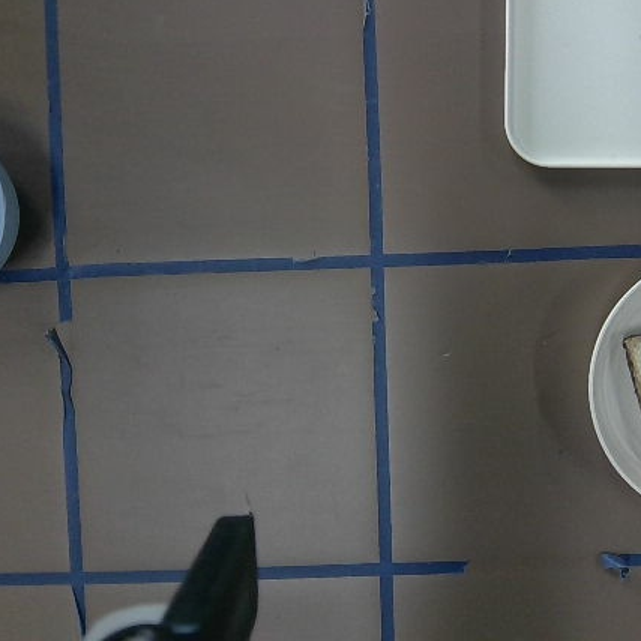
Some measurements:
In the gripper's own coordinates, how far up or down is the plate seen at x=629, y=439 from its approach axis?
Down 3.9in
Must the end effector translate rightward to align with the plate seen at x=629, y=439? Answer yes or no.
Yes
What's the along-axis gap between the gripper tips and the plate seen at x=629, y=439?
14.0in
